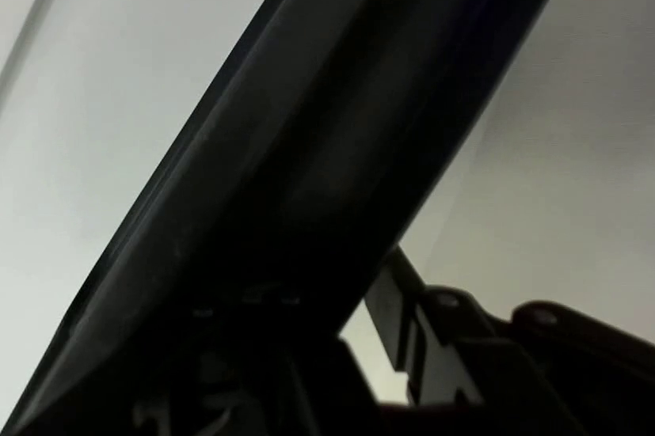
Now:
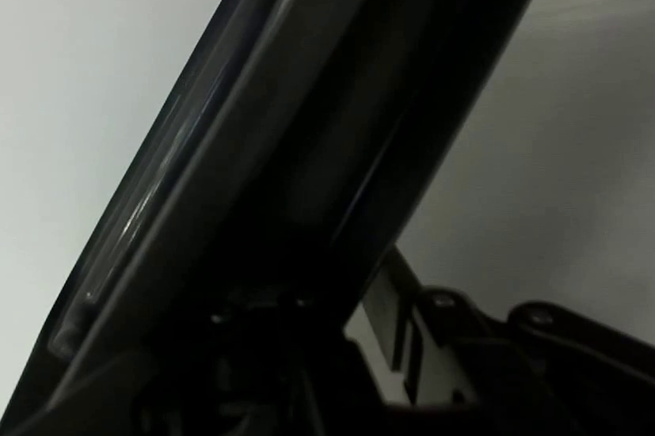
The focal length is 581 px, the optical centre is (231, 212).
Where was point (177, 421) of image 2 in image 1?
on the gripper
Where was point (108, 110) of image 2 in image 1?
hidden
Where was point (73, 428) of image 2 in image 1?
on the gripper
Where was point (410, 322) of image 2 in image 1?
on the gripper
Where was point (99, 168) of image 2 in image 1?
hidden
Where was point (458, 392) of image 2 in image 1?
on the gripper
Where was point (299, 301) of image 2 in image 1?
on the gripper
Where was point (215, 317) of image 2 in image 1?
on the gripper
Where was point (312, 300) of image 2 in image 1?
on the gripper
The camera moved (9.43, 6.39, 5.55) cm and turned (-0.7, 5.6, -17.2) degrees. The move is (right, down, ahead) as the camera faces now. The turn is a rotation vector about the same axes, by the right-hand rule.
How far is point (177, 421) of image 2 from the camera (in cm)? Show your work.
Same point in image 1: it moves with the camera, so can't triangulate
Depth: about 10.6 cm
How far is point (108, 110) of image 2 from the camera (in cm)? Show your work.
Same point in image 1: hidden, so can't triangulate
Depth: about 60.6 cm
